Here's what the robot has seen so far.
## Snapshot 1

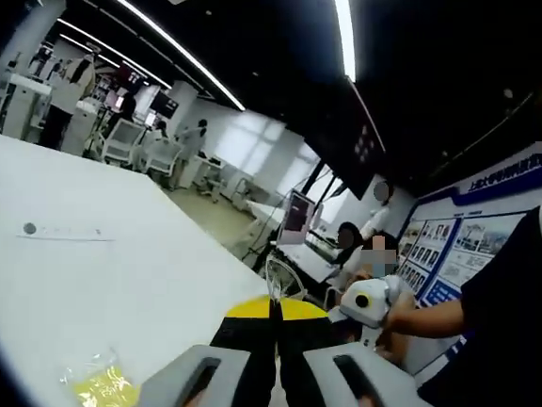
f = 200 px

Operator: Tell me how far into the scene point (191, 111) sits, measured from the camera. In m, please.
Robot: 5.77 m
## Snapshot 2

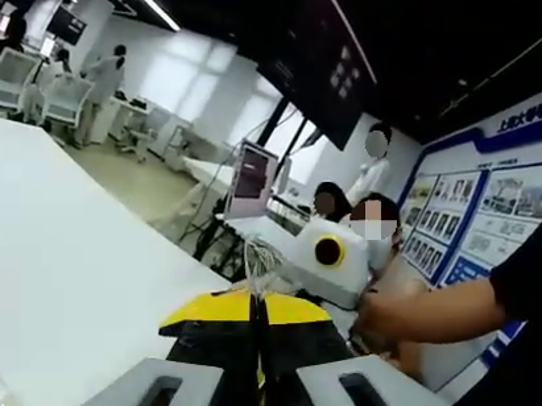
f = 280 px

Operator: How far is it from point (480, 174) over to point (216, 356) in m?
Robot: 2.79 m
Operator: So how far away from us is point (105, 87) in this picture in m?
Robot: 2.91 m
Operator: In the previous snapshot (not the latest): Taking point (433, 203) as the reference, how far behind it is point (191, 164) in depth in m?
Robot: 1.25 m
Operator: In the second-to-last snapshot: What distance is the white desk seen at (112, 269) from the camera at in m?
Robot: 0.31 m
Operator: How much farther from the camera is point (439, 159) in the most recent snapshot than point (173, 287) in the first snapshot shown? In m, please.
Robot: 2.82 m
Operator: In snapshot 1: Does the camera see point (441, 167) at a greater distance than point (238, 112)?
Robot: no
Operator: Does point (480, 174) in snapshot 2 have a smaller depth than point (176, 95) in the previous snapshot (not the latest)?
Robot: yes
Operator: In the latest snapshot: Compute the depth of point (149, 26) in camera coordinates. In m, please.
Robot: 4.65 m
